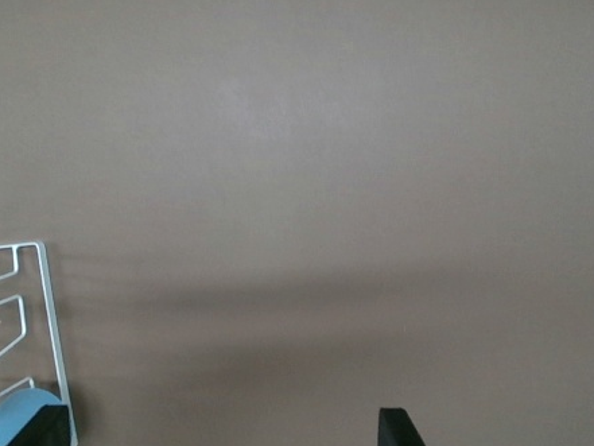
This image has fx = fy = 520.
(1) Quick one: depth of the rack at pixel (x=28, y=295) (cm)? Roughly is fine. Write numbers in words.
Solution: Fifty-two centimetres.
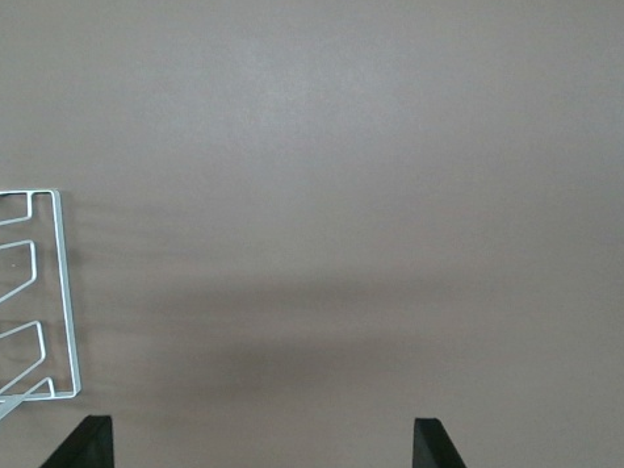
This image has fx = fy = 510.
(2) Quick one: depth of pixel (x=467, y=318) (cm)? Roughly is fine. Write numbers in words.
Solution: Fifty-six centimetres.
